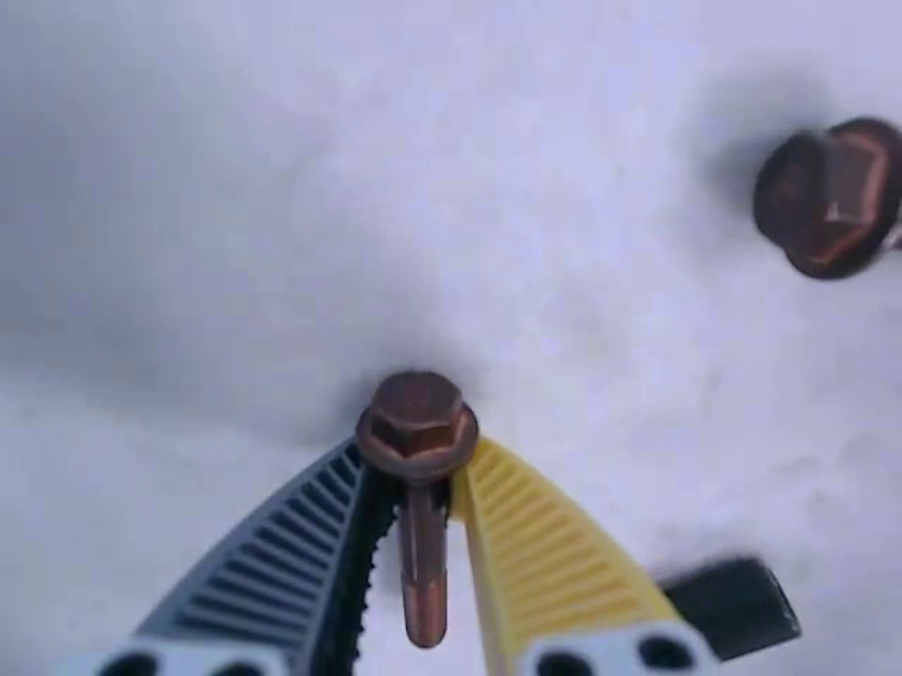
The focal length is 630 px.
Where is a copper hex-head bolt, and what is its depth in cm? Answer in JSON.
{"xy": [828, 189], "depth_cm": 8.2}
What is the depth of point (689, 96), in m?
0.087
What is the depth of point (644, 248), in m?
0.100
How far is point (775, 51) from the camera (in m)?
0.084
